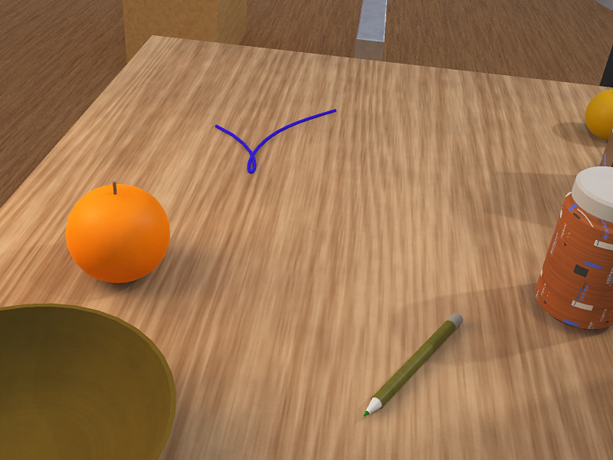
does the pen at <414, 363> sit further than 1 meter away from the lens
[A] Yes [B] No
B
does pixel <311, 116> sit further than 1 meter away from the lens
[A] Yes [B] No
B
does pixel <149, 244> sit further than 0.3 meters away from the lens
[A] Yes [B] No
A
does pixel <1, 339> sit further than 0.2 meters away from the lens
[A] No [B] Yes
B
